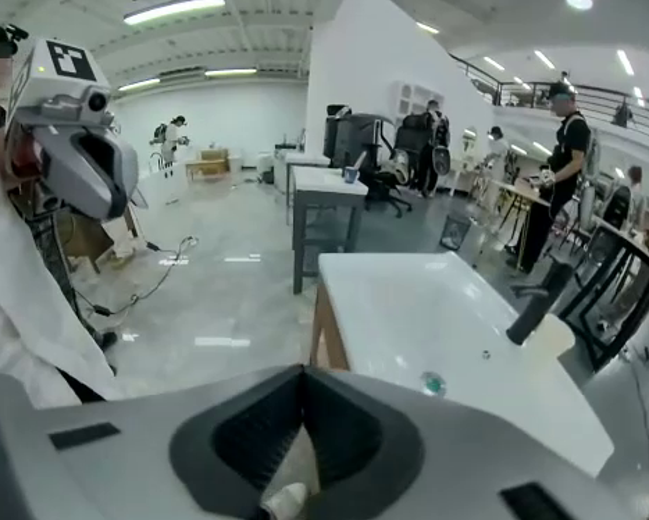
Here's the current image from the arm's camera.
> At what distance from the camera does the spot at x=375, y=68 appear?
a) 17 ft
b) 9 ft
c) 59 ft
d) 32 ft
b)
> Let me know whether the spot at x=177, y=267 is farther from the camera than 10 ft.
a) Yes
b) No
b)
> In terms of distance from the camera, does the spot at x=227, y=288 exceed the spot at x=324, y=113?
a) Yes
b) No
b)
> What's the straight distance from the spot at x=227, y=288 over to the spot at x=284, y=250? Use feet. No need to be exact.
2 ft
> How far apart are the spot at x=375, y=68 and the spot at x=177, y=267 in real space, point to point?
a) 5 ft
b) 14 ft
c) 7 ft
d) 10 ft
b)
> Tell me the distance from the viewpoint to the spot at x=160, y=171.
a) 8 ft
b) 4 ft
a)
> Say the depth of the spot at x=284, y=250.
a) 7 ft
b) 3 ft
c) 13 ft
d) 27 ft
a)
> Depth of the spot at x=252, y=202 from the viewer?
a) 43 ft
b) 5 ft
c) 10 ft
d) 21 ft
c)
